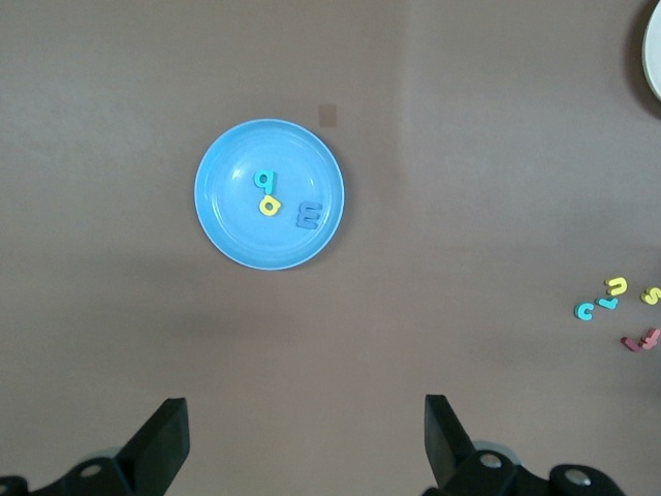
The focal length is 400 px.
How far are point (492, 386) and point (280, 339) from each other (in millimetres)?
322

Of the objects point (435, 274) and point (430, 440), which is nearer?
point (430, 440)

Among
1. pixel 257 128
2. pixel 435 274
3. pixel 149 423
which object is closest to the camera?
pixel 149 423

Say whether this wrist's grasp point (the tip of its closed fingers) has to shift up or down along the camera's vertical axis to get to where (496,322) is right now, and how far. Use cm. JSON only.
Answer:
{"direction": "down", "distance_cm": 4.0}

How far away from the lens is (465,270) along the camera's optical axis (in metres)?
0.569

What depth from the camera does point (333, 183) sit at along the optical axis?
0.539 metres

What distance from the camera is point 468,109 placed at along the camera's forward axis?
21.19 inches

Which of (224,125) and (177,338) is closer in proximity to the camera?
(224,125)

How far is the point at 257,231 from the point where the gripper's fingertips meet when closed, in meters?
0.412

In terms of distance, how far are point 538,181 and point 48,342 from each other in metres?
0.741

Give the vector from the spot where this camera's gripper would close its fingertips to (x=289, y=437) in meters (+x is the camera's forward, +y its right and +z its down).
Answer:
(0.440, -0.056, 0.218)

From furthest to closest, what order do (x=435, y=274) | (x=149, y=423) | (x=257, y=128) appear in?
1. (x=435, y=274)
2. (x=257, y=128)
3. (x=149, y=423)

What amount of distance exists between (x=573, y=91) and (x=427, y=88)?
0.199 meters

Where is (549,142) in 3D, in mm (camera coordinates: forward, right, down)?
(545, 296, -151)

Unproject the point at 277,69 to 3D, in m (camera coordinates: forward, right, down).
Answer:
(0.531, -0.075, -0.243)

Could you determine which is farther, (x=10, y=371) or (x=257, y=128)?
(x=10, y=371)

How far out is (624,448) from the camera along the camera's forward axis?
607 mm

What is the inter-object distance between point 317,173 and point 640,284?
1.609 feet

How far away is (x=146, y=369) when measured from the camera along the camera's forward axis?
589 mm

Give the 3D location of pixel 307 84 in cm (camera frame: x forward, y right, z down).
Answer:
(53.3, -3.5, -22.5)

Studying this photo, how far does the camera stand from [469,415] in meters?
0.599

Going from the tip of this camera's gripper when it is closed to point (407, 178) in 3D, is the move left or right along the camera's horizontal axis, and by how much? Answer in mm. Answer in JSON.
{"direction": "right", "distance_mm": 112}

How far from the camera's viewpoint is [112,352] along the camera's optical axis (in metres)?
0.585

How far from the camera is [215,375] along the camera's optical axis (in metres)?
0.590

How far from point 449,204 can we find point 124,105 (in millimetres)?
463

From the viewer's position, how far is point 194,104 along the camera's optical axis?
537 mm

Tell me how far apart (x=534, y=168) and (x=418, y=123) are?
0.567 ft
